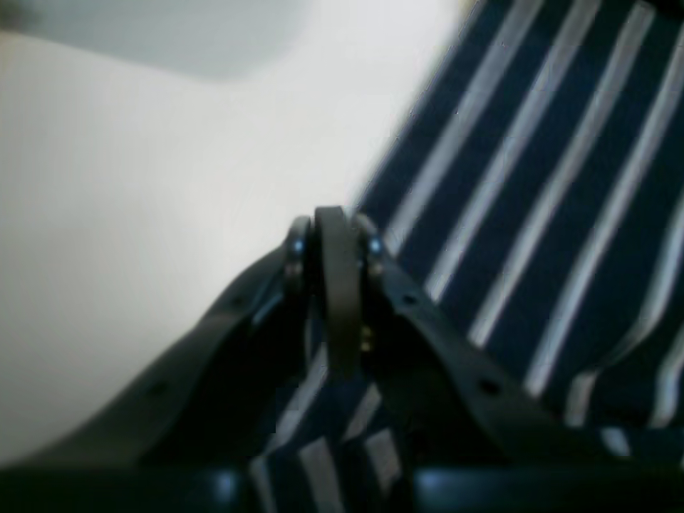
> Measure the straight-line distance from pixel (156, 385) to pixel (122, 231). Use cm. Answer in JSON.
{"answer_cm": 14.2}
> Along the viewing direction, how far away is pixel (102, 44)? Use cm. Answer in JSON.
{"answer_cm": 20.2}
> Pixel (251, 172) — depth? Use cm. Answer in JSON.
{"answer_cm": 17.9}
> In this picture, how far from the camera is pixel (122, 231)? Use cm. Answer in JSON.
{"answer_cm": 17.8}
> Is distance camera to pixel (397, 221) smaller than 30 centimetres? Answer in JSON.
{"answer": true}
